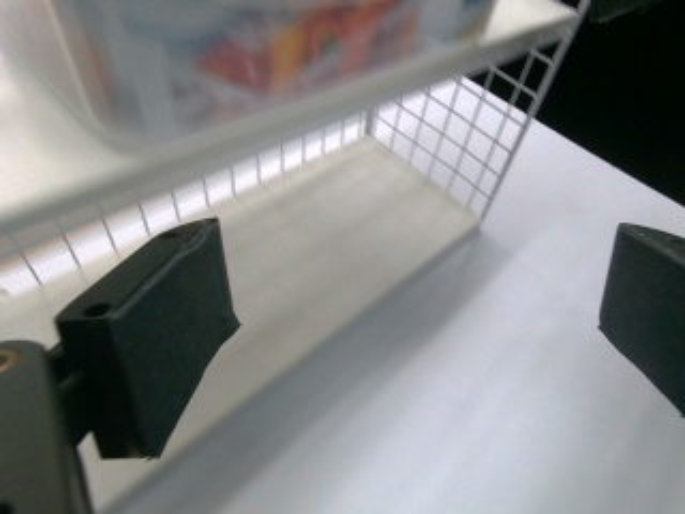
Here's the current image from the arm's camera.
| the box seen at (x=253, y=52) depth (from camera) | 14.3 cm |
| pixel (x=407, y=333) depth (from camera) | 35.0 cm |
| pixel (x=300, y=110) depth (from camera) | 16.8 cm |
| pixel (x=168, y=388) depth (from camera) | 8.2 cm |
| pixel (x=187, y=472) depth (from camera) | 27.3 cm |
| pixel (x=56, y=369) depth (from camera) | 7.1 cm |
